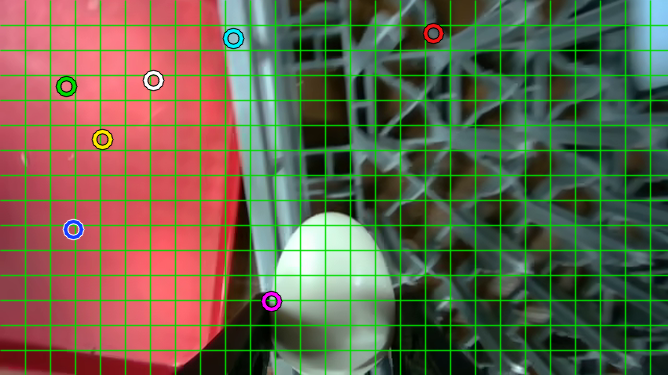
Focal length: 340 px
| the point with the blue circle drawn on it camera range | 24.1 cm |
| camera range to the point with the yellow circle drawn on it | 22.7 cm |
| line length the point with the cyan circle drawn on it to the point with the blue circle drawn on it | 21.0 cm |
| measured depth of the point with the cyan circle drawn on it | 12.0 cm |
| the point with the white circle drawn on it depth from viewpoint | 21.9 cm |
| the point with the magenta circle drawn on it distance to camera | 9.1 cm |
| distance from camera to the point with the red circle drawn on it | 19.9 cm |
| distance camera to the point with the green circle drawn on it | 22.0 cm |
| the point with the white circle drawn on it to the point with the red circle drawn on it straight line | 17.9 cm |
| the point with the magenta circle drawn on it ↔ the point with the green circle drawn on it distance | 22.6 cm |
